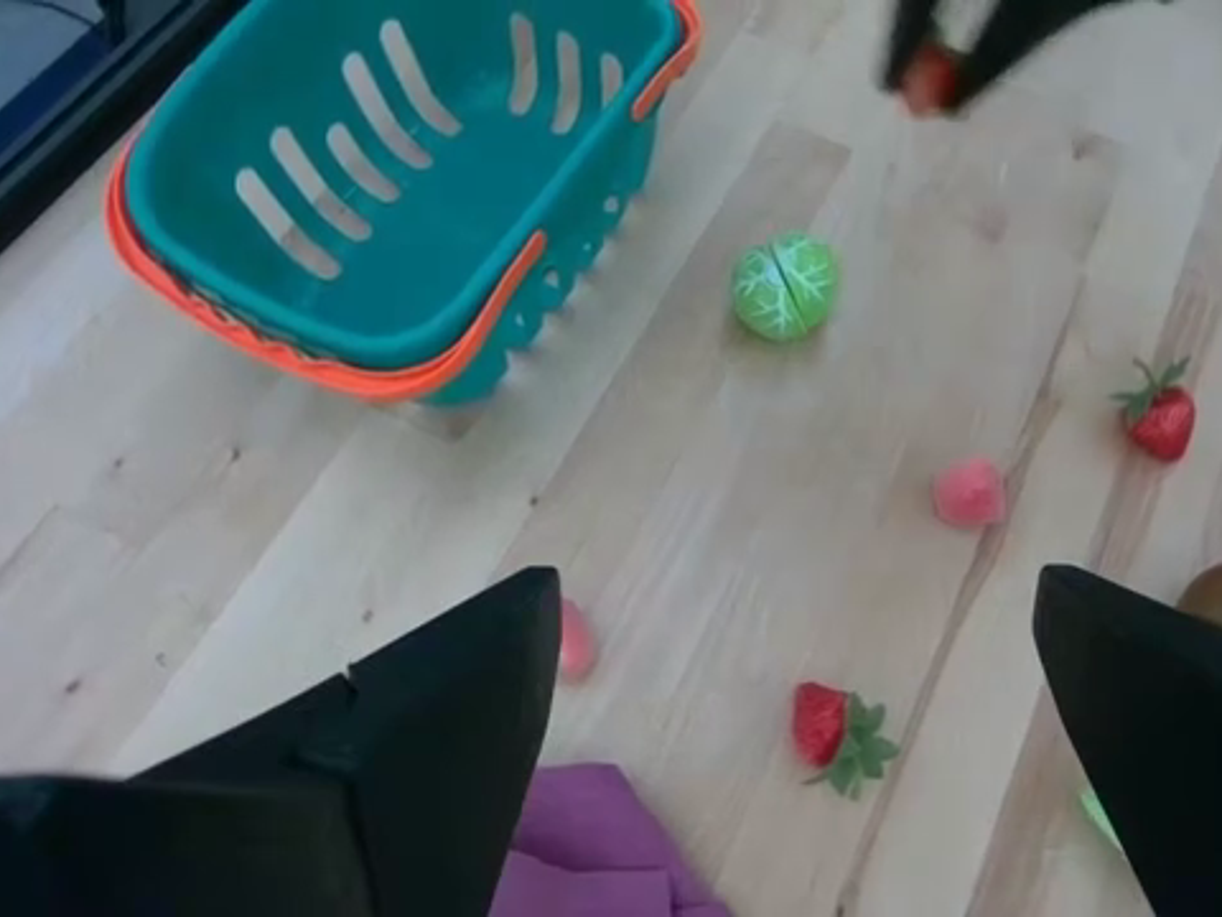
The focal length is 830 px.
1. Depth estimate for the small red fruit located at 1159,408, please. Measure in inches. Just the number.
14.9
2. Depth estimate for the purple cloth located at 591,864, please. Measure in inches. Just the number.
11.9
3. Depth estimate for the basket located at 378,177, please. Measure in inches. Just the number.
16.7
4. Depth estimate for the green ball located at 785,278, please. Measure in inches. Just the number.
14.8
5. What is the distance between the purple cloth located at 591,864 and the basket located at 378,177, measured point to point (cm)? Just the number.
34.7
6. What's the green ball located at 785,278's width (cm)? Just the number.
4.7
